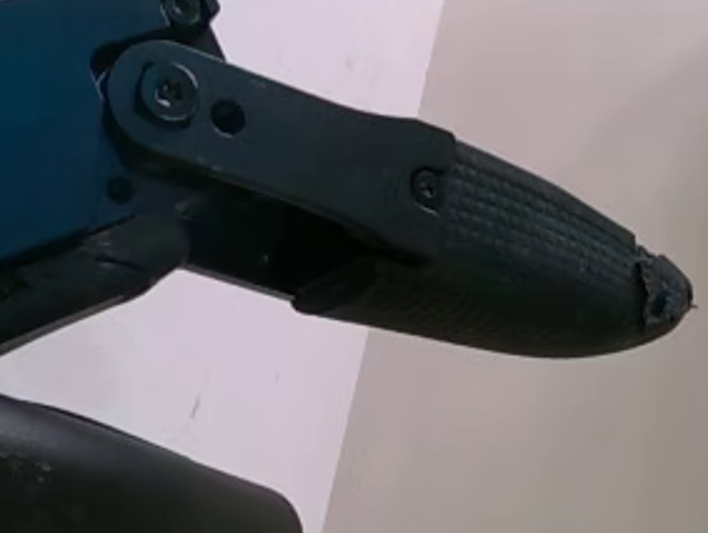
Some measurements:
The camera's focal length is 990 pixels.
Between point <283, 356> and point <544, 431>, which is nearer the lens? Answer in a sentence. Point <283, 356> sits closer.
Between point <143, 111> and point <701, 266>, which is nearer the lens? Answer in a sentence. Point <143, 111> sits closer.
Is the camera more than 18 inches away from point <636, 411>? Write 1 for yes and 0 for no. 1
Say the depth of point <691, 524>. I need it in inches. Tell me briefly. Maybe 36.0 inches.
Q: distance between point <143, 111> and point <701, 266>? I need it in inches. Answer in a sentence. The distance is about 39.5 inches.
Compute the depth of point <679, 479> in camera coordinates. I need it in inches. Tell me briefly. Depth: 36.7 inches.
